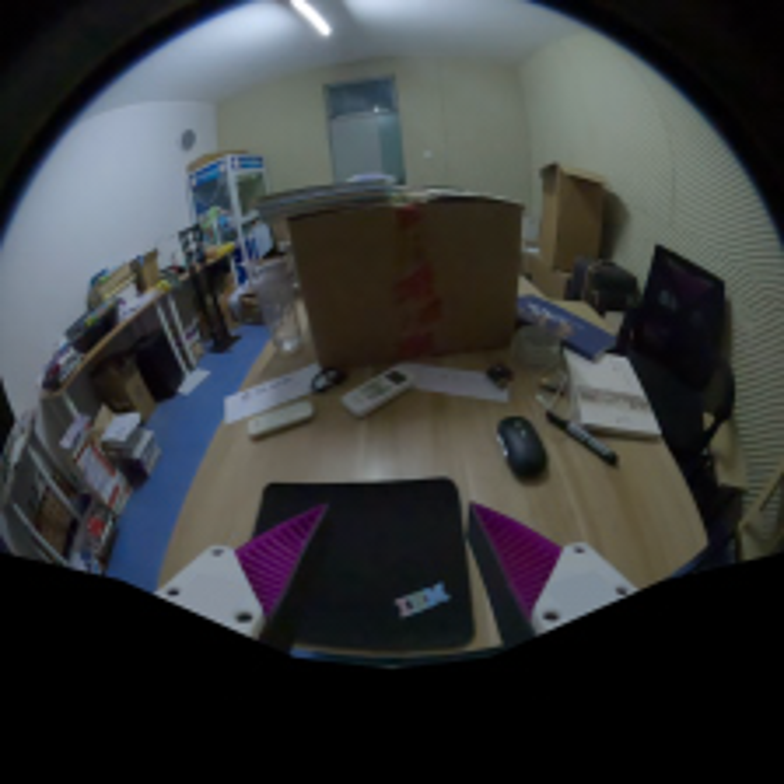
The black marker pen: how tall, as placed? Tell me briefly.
It's 1.6 cm tall.
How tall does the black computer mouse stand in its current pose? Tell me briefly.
It's 3.5 cm tall.
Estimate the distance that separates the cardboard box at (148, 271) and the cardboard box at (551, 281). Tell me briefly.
About 315.0 cm, straight-line.
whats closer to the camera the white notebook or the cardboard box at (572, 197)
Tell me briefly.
The white notebook.
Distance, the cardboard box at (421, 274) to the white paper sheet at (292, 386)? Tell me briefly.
They're about 32.2 cm apart.
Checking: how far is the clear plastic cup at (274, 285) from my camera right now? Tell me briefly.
Approximately 58.0 cm.
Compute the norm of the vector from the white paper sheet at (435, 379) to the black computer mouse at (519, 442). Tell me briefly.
About 21.6 cm apart.
